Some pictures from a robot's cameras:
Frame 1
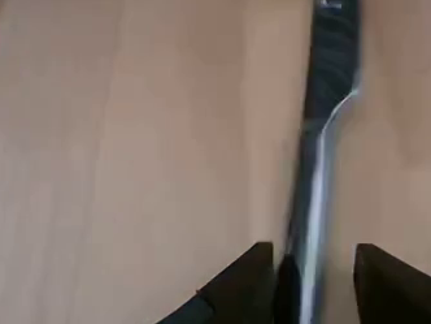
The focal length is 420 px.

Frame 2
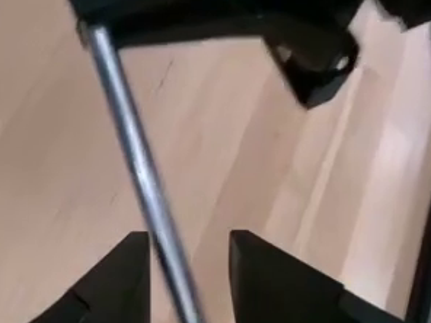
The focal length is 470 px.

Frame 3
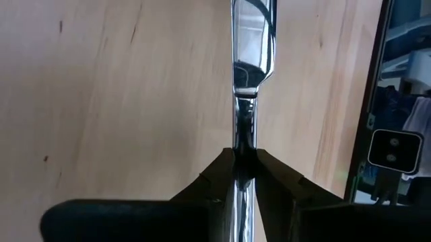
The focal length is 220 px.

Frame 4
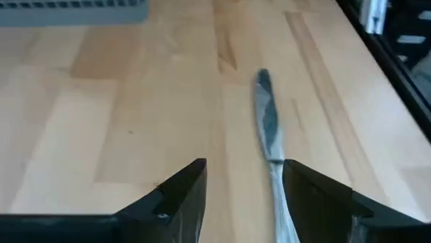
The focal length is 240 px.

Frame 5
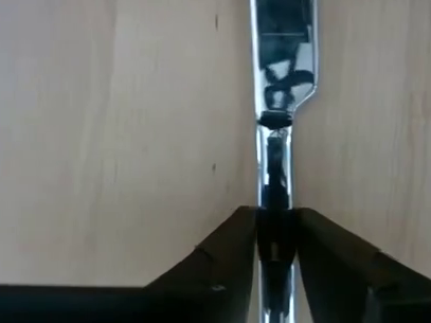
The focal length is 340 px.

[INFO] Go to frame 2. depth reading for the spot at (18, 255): 8.9 in
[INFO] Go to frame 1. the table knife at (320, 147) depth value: 4.7 in
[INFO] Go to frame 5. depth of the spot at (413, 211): 3.5 in
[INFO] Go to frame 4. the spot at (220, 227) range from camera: 6.1 in
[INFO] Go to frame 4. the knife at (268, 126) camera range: 8.1 in
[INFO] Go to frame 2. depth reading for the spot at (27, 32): 9.6 in
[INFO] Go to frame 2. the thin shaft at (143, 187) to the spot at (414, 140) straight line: 17.1 in
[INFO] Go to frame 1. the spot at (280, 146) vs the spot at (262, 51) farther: the spot at (262, 51)
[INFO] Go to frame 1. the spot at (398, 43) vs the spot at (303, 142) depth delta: 1.1 in
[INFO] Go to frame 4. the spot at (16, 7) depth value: 9.4 in
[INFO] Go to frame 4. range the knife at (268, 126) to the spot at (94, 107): 5.7 in
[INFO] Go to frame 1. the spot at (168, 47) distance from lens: 6.2 in
